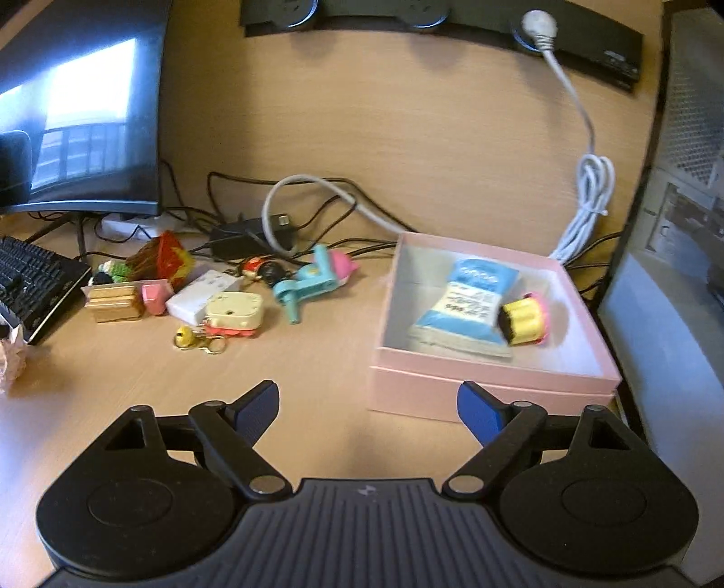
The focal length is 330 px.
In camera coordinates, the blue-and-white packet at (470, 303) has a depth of 32cm.
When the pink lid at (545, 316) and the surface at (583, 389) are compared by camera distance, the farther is the pink lid at (545, 316).
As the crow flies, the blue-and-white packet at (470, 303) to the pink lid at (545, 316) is 8cm.
